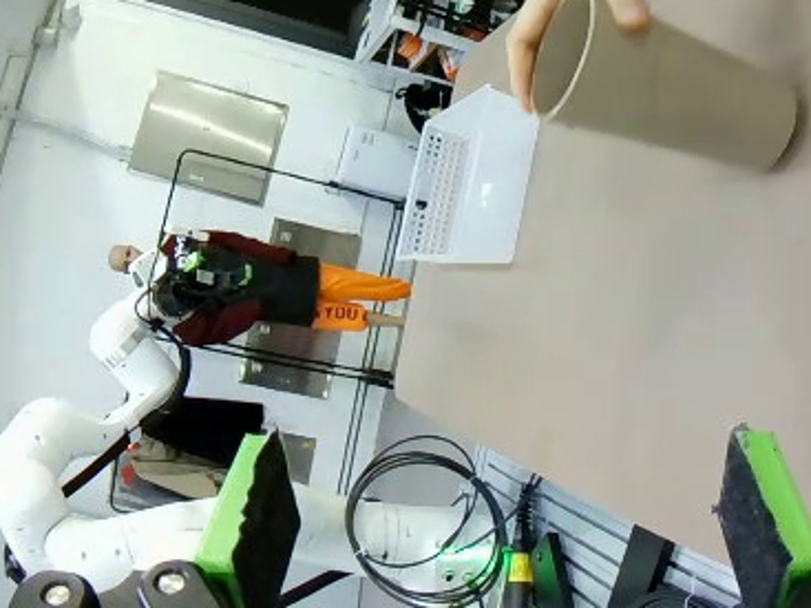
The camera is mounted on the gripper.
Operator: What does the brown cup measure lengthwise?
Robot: 176 mm.
